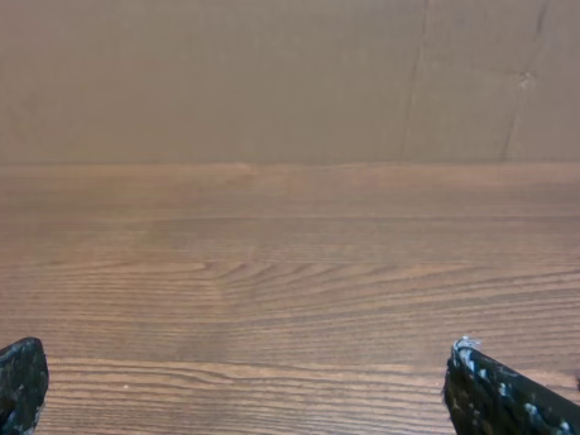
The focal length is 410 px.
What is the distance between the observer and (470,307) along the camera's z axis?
0.354 m

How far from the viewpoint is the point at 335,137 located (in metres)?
0.606

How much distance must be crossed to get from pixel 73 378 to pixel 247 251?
0.641ft

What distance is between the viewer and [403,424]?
0.261 m

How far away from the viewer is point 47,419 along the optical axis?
250mm

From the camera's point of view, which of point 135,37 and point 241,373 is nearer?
point 241,373

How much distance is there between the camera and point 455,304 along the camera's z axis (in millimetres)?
358

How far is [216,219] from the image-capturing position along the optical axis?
0.473m

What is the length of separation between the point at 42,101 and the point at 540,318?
2.148 ft

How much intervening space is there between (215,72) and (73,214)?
265mm

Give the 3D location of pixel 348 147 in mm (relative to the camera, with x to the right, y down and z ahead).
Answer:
(84, -103, 613)

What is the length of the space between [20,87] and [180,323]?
0.467 meters

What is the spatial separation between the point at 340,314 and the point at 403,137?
1.149 ft

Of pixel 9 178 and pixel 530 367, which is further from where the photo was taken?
pixel 9 178

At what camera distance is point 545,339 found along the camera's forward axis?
1.071ft

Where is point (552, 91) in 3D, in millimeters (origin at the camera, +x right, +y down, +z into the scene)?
(350, -169, 582)

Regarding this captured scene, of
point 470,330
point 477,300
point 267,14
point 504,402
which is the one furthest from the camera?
point 267,14

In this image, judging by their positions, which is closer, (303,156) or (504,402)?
(504,402)

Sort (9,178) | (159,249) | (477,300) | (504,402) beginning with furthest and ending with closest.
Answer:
(9,178) → (159,249) → (477,300) → (504,402)

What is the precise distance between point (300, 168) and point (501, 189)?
261 mm

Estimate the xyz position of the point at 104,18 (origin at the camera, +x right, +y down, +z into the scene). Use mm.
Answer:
(-245, -263, 519)

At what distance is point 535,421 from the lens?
7.1 centimetres

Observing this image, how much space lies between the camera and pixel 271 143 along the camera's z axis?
1.996ft
